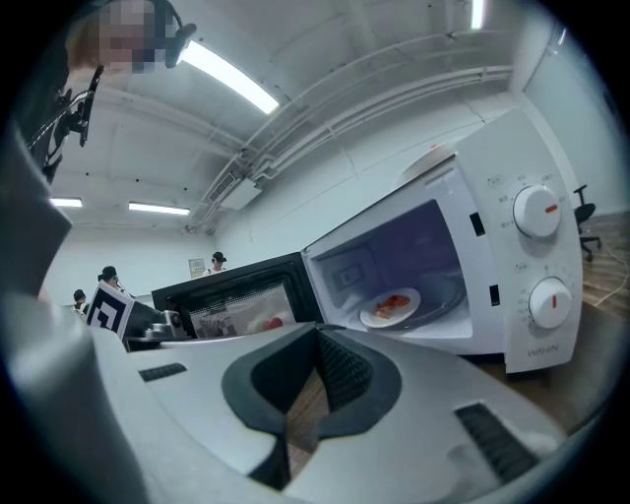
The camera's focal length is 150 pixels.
1. Depth reading at the red food at pixel (397, 301)?
27.9 centimetres
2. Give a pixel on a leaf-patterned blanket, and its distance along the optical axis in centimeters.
I can't spot any leaf-patterned blanket.
